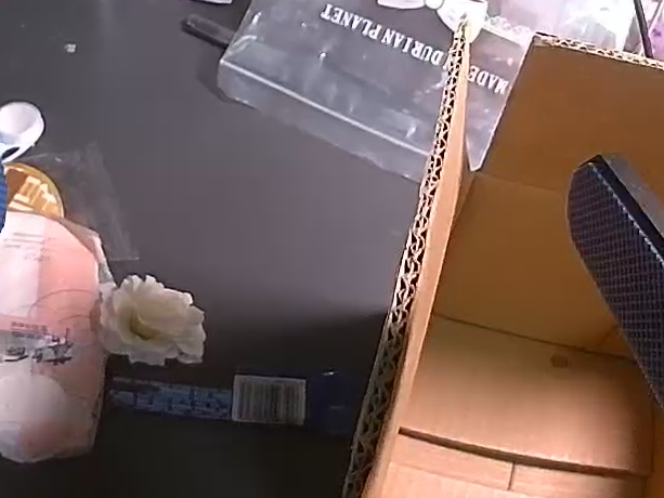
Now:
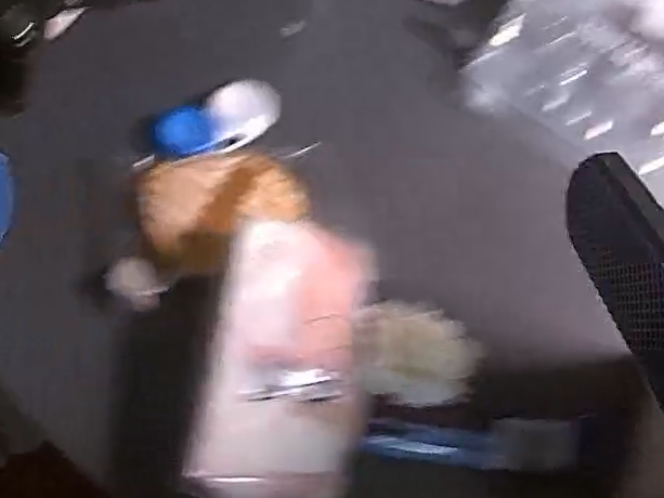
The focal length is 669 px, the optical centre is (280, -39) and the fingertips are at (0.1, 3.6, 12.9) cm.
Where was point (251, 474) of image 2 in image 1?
[6, 423]
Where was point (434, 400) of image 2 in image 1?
[161, 359]
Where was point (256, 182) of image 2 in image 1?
[26, 184]
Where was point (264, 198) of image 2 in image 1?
[31, 197]
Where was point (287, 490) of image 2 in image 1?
[34, 436]
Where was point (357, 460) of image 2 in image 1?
[104, 412]
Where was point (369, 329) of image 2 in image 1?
[109, 300]
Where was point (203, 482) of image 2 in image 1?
out of view
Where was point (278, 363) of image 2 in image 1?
[21, 330]
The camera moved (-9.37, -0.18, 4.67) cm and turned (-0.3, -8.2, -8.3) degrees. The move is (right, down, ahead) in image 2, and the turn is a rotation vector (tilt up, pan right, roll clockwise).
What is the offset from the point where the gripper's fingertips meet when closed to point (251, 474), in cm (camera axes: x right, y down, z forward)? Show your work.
In image 1: (6, 423)
Lens distortion: too large to triangulate
Estimated depth ~ 17.1 cm
Right of the camera ~ -0.9 cm
Down from the camera ~ 16.8 cm
Offset = (right, down, depth) - fingertips = (-0.9, 16.8, 17.1) - (0.1, 3.6, 12.9) = (-1.0, 13.2, 4.2) cm
Would closing now pinch that exact spot? no
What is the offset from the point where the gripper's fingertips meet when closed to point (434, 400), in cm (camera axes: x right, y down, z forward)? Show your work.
In image 1: (161, 359)
Lens distortion: too large to triangulate
Estimated depth ~ 20.8 cm
Right of the camera ~ 5.8 cm
Down from the camera ~ 16.5 cm
Offset = (right, down, depth) - fingertips = (5.8, 16.5, 20.8) - (0.1, 3.6, 12.9) = (5.7, 12.9, 7.9) cm
Would closing now pinch that exact spot? no
